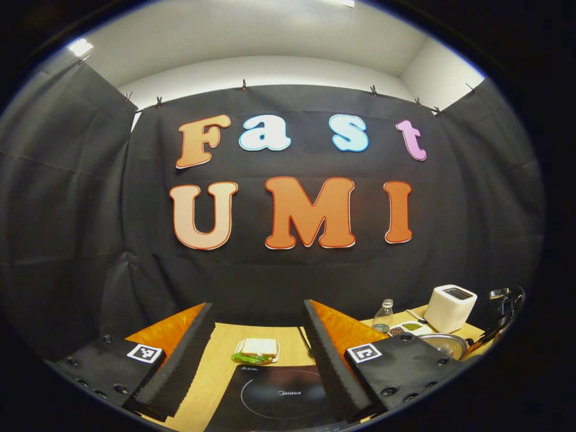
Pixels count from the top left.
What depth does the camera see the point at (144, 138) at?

Approximately 72.9 cm.

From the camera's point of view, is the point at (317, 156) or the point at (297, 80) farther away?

the point at (297, 80)

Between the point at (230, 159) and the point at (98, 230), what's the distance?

66.4 cm or so.

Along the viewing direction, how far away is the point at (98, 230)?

It's 47.9 cm away.

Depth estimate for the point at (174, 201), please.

Somewhere near 70.5 cm.

